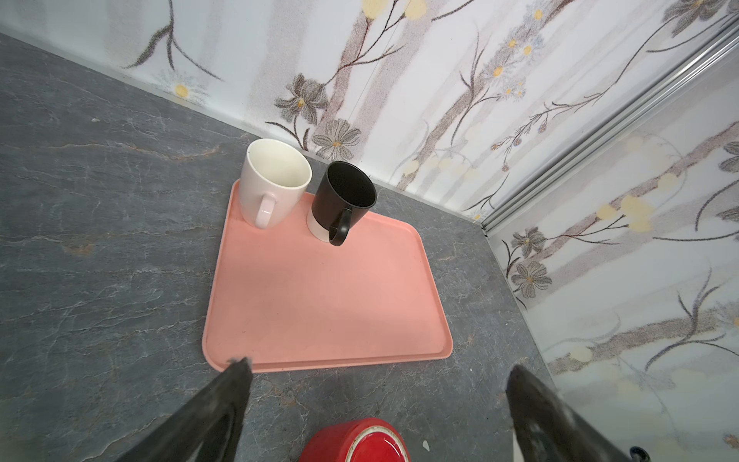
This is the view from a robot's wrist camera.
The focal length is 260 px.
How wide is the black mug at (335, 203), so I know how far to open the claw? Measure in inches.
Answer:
Around 3.0 in across.
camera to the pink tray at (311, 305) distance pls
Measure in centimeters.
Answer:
It's about 35.7 cm away.
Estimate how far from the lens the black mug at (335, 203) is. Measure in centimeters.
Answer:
It's about 36.6 cm away.
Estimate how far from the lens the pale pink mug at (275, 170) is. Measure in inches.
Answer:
Looks like 14.3 in.
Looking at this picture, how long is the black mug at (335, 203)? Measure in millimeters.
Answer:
Roughly 124 mm at its longest.
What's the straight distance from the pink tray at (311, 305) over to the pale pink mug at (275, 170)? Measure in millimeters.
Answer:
roughly 184 mm
